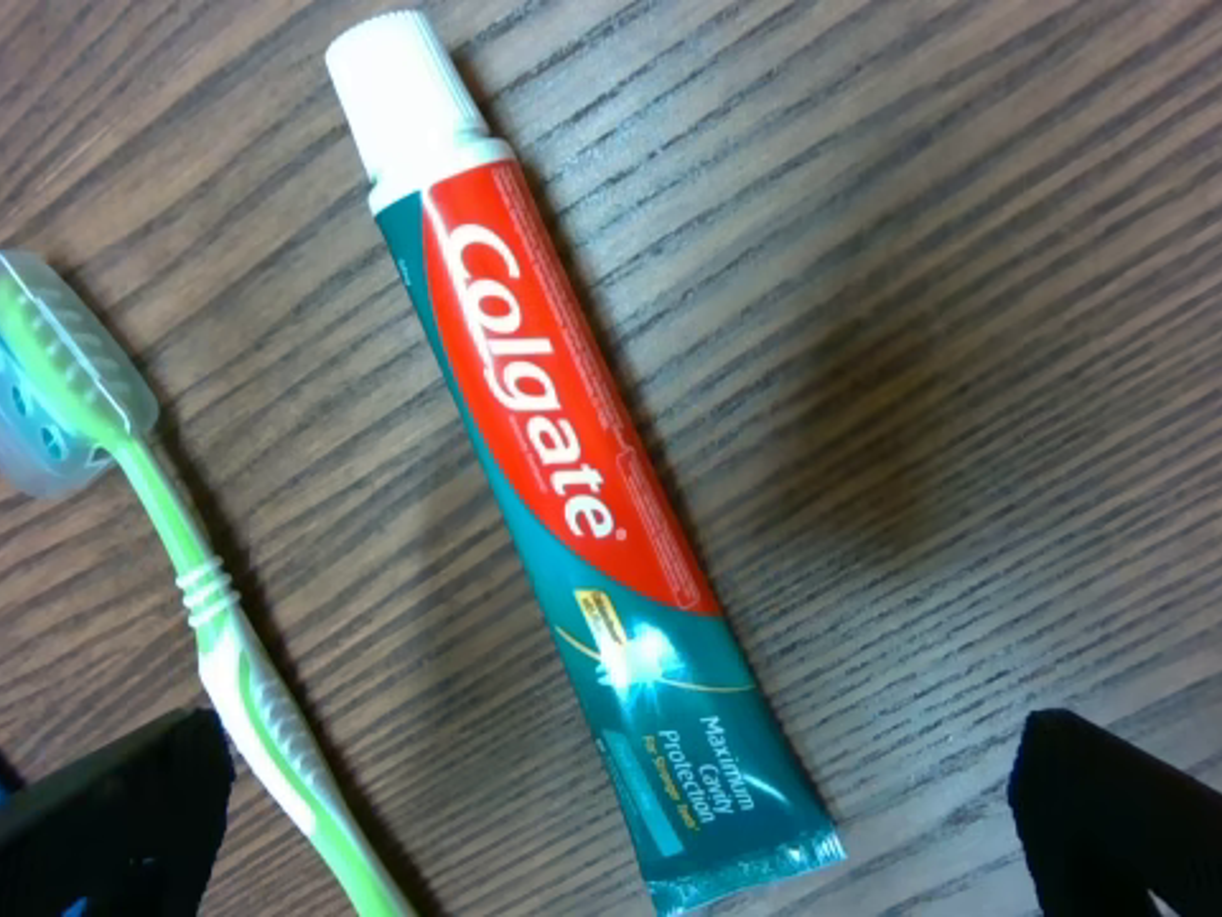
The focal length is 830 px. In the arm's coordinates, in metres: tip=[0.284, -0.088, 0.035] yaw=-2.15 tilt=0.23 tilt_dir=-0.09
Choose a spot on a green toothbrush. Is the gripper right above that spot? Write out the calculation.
Green toothbrush: at (59, 383)
Spot straight below the gripper: (630, 644)
Gap right in the picture ~ -0.091 m
Gap up in the picture ~ 0.037 m
Picture right, in the arm's axes = (cos(yaw), sin(yaw)) = (cos(-2.15), sin(-2.15)) = (-0.547, -0.837)
Picture up, in the arm's axes = (-sin(yaw), cos(yaw)) = (0.837, -0.547)
Move = gap right * picture right + gap up * picture up = -0.091 * (-0.547, -0.837) + 0.037 * (0.837, -0.547) = (0.081, 0.056) m
Goal = tip + move = (0.284, -0.088) + (0.081, 0.056) = (0.365, -0.032) m
Distance to move = sqrt(0.081**2 + 0.056**2) = 0.098 m
Lined up (within 0.02 m)? 0.098 >= 0.02, so no
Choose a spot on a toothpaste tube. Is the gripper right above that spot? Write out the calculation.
Toothpaste tube: at (731, 829)
Spot straight below the gripper: (630, 644)
Gap right in the picture ~ 0.017 m
Gap up in the picture ~ -0.035 m
Picture right, in the arm's axes = (cos(yaw), sin(yaw)) = (cos(-2.15), sin(-2.15)) = (-0.547, -0.837)
Picture up, in the arm's axes = (-sin(yaw), cos(yaw)) = (0.837, -0.547)
Move = gap right * picture right + gap up * picture up = 0.017 * (-0.547, -0.837) + (-0.035) * (0.837, -0.547) = (-0.039, 0.005) m
Goal = tip + move = (0.284, -0.088) + (-0.039, 0.005) = (0.245, -0.083) m
Distance to move = sqrt((-0.039)**2 + 0.005**2) = 0.039 m
Lined up (within 0.02 m)? 0.039 >= 0.02, so no
